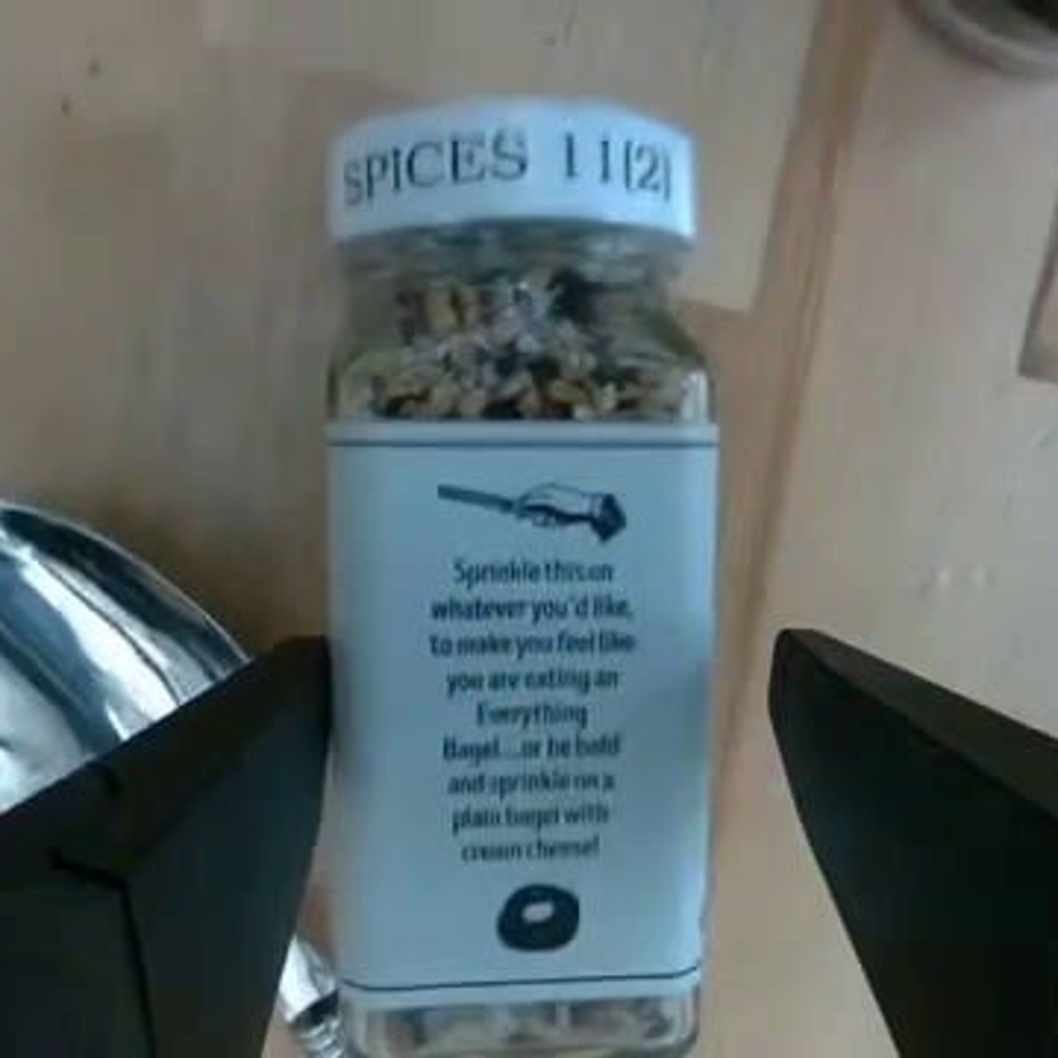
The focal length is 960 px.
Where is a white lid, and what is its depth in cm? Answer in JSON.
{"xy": [521, 157], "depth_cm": 9.5}
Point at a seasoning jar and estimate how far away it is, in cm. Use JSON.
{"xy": [521, 409], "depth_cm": 9.8}
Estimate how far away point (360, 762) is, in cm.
10.2
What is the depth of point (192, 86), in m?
0.13
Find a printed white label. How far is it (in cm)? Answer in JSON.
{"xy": [521, 556], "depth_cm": 9.9}
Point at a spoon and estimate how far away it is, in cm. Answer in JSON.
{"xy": [45, 645], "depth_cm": 12.1}
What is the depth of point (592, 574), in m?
0.10
